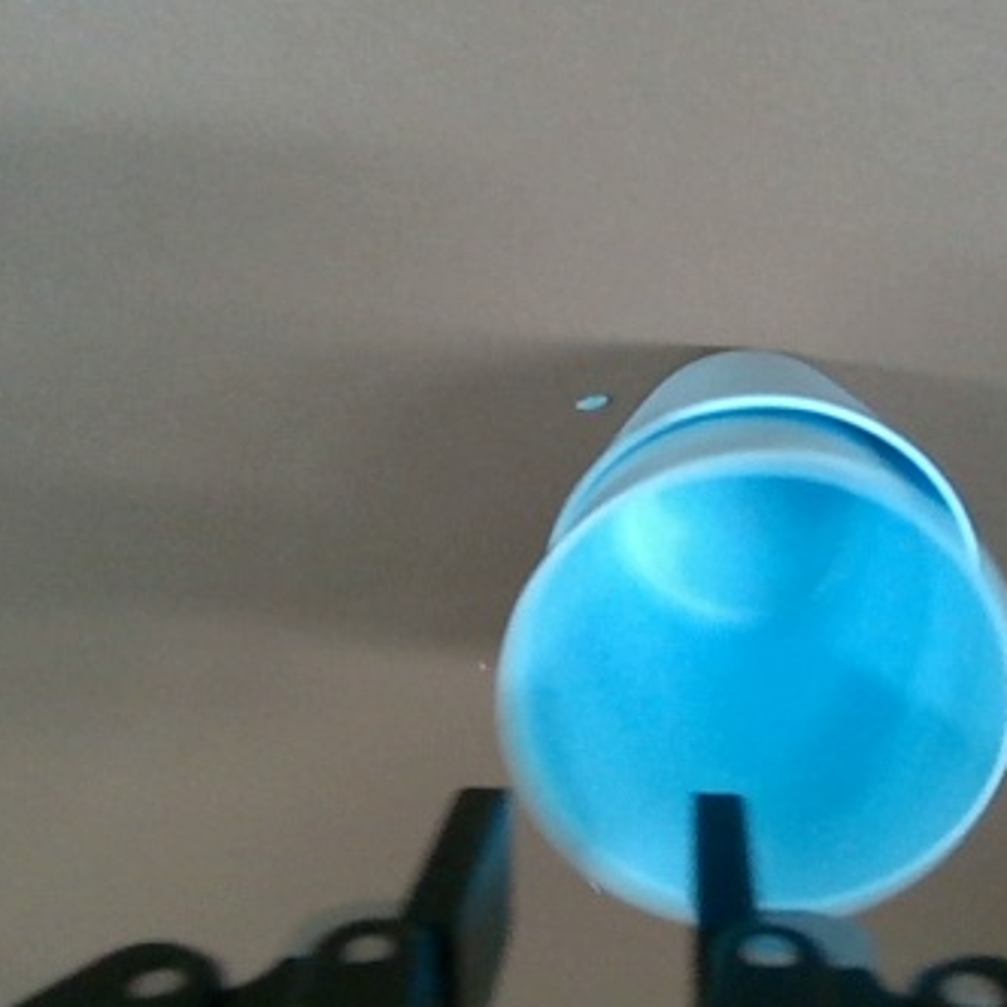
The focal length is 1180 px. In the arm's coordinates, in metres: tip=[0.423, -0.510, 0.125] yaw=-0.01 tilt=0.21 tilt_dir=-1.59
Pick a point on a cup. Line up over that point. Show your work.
Cup: at (765, 614)
Spot straight below the gripper: (604, 822)
Offset right in the image: about 0.033 m
Offset up in the image: about -0.010 m (measured in the arm's xy plane; from this camera angle, the point appears above the landing spot)
Image right, in the arm's axes = (cos(yaw), sin(yaw)) = (cos(-0.01), sin(-0.01)) = (1.000, -0.010)
Image up, in the arm's axes = (-sin(yaw), cos(yaw)) = (0.010, 1.000)
Move = offset right * image right + offset up * image up = 0.033 * (1.000, -0.010) + (-0.010) * (0.010, 1.000) = (0.033, -0.010) m
Target = tip + move = (0.423, -0.510) + (0.033, -0.010) = (0.456, -0.520) m
Distance to move = sqrt(0.033^2 + (-0.010)^2) = 0.034 m
Lined up before moving (within 0.02 m)? 0.034 >= 0.02, so no
